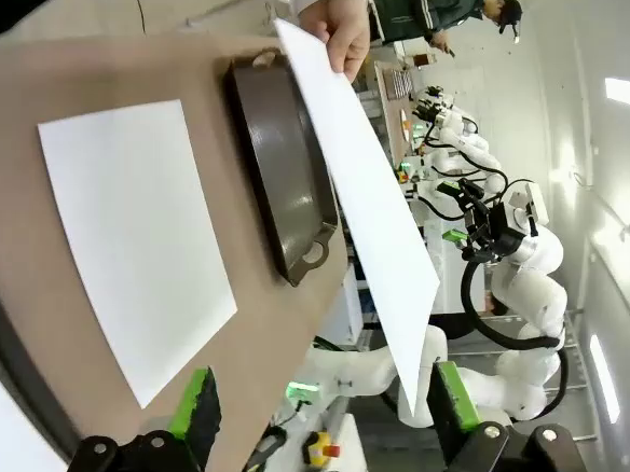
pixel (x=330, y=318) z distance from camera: 2.4 m
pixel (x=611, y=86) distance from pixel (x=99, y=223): 3.6 m
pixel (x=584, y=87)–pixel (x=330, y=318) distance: 3.2 m
